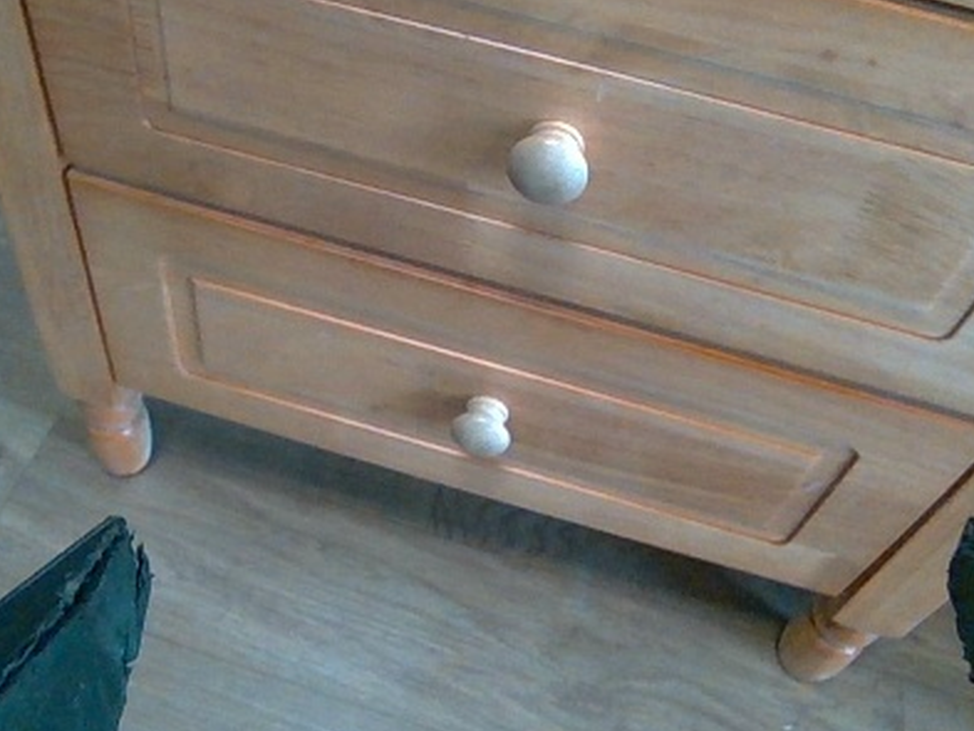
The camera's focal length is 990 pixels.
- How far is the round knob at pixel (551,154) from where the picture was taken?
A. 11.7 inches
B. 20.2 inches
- A
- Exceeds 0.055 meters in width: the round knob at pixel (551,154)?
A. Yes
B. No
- B
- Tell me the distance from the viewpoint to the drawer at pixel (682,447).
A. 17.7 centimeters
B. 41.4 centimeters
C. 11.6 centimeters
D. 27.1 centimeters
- B
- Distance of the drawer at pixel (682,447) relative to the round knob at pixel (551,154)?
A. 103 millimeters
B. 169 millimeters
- B
